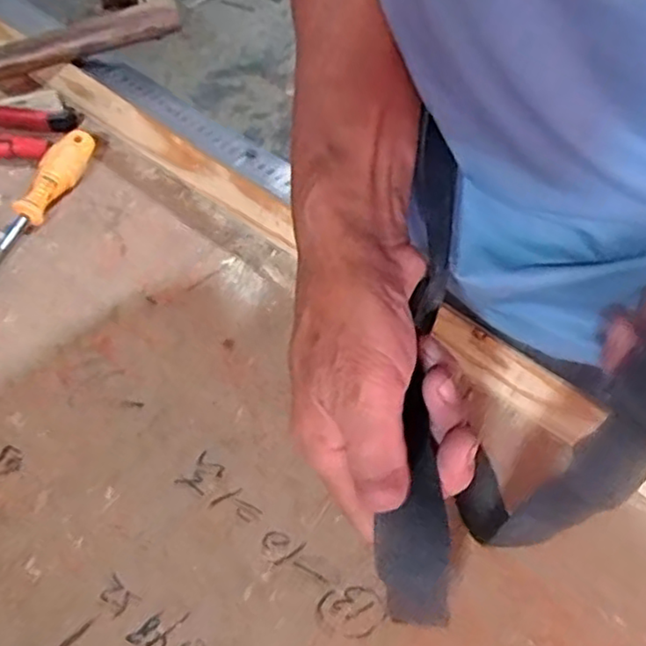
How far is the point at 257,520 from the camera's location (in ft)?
1.37

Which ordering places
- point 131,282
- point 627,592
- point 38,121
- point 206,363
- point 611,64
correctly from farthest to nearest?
point 38,121
point 131,282
point 206,363
point 627,592
point 611,64

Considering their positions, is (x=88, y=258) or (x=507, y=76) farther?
(x=88, y=258)

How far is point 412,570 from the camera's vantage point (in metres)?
0.26

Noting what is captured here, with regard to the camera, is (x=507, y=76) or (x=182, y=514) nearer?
(x=507, y=76)

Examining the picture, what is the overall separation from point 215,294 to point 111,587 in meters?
0.23

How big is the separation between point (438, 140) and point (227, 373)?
245 mm

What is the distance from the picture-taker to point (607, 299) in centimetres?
32.0

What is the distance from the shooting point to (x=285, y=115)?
208.8 cm

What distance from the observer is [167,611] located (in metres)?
0.38

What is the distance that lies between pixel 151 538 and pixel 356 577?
12.9 centimetres

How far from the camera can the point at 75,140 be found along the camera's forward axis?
24.09 inches

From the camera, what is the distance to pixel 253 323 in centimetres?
51.9

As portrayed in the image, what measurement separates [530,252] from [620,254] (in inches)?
1.78

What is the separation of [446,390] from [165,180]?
424mm

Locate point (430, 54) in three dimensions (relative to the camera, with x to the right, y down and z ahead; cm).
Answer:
(4.5, -11.0, 27.6)

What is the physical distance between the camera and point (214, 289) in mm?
542

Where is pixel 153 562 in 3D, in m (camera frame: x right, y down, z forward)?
(-0.102, 0.145, 0.402)

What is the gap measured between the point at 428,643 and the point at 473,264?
218 millimetres

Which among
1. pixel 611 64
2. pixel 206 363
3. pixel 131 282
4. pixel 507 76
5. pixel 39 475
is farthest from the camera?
pixel 131 282

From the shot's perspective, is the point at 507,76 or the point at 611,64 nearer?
the point at 611,64

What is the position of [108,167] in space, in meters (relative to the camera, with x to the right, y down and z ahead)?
(-0.192, -0.139, 0.630)

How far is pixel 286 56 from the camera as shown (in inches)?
92.98
